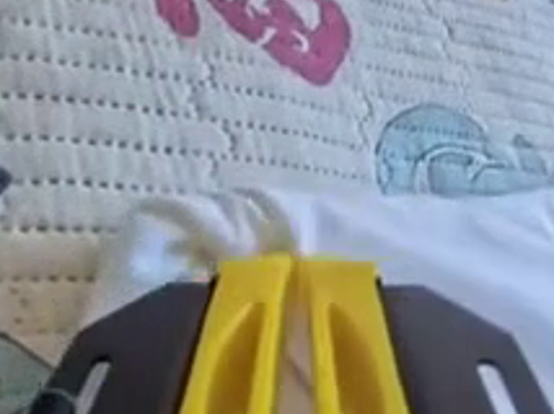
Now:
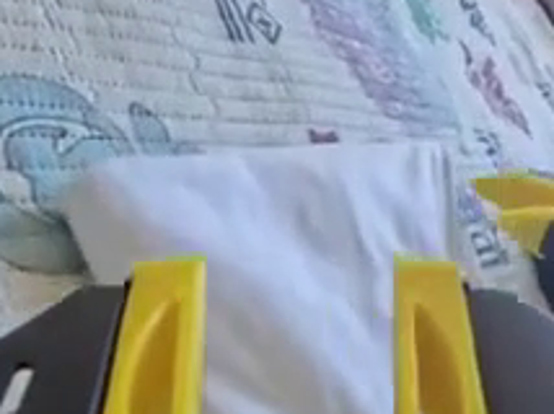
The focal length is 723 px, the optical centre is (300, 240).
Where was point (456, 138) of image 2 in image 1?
out of view
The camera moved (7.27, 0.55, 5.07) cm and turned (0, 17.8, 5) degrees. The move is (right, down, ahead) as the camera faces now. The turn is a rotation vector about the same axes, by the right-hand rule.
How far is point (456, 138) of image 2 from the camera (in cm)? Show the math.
Same point in image 1: out of view, so can't triangulate
Depth by eye: about 64.6 cm
